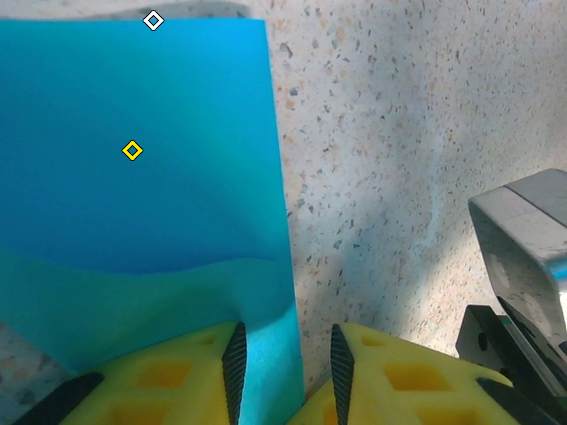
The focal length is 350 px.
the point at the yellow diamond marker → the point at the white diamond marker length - 2.4 cm.
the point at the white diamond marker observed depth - 6.2 cm.
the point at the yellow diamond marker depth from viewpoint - 6.4 cm.
